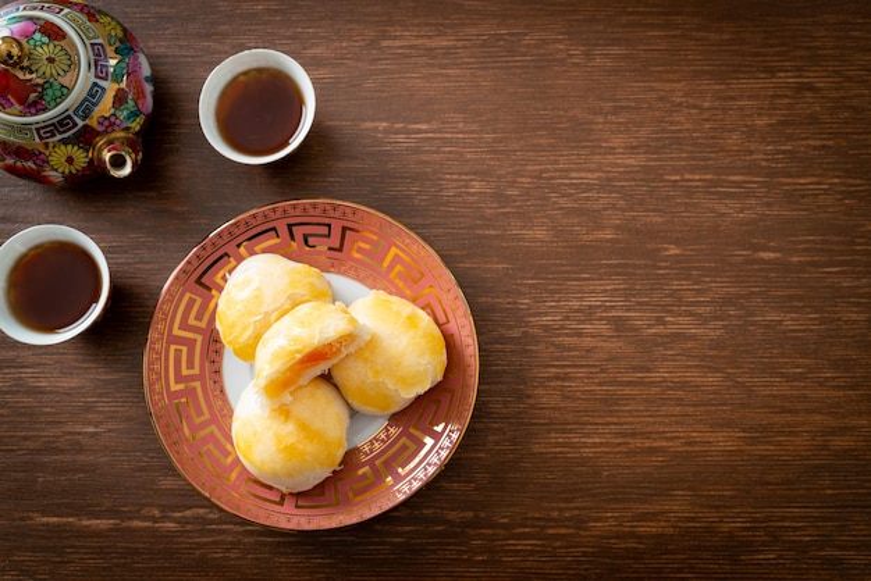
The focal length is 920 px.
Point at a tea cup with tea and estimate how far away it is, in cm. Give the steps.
Pixel: (256, 106)
Endpoints: (210, 143), (304, 68)
Apparent span = sqrt((304 - 210)**2 + (143 - 68)**2) = 120 px
Real span ~ 6.2 cm
Depth = focal length * real span / apparent span = 920 * 6.2 / 120 = 47.5 cm
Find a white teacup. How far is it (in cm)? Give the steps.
Pixel: (234, 74)
Endpoints: (203, 129), (305, 72)
Apparent span = sqrt((305 - 203)**2 + (129 - 72)**2) = 117 px
Real span ~ 6.0 cm
Depth = focal length * real span / apparent span = 920 * 6.0 / 117 = 47.2 cm
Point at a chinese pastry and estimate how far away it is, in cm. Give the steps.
Pixel: (391, 356)
Endpoints: (368, 413), (411, 302)
Apparent span = sqrt((411 - 368)**2 + (413 - 302)**2) = 119 px
Real span ~ 5.7 cm
Depth = focal length * real span / apparent span = 920 * 5.7 / 119 = 44.1 cm
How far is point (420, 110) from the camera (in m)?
0.500
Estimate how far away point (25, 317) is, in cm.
46.1
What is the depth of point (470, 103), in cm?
50.1
